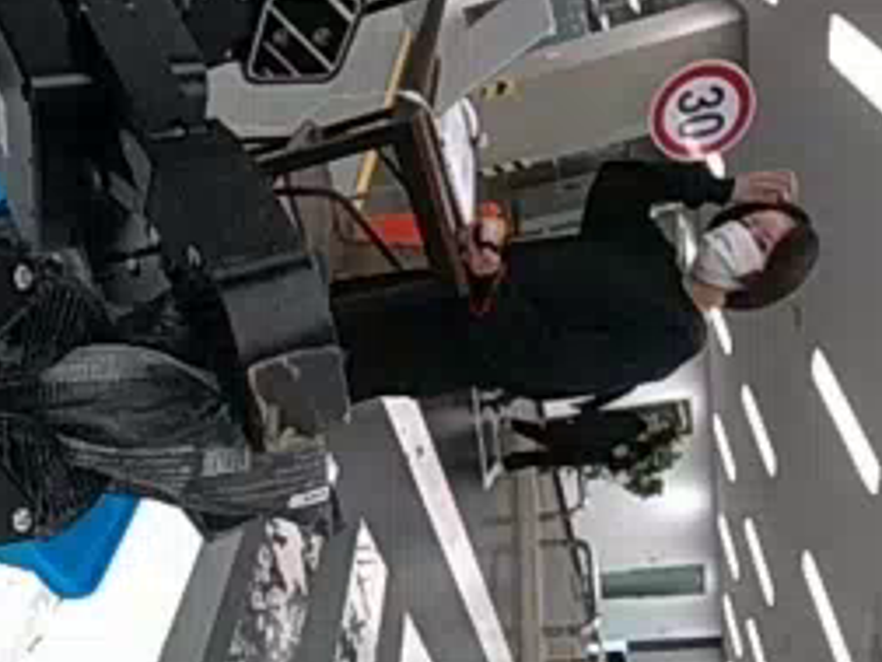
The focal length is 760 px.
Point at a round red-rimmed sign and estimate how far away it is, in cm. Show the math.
Pixel: (701, 117)
Edge pixels: (689, 69), (716, 152)
Apparent size = √((716 − 689)² + (152 − 69)²) = 87 px
Real size ≈ 39.8 cm
Depth = focal length × real size / apparent size = 760 × 39.8 / 87 = 347.7 cm
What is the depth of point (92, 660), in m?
0.602
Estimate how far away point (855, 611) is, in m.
5.550
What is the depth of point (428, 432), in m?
5.186
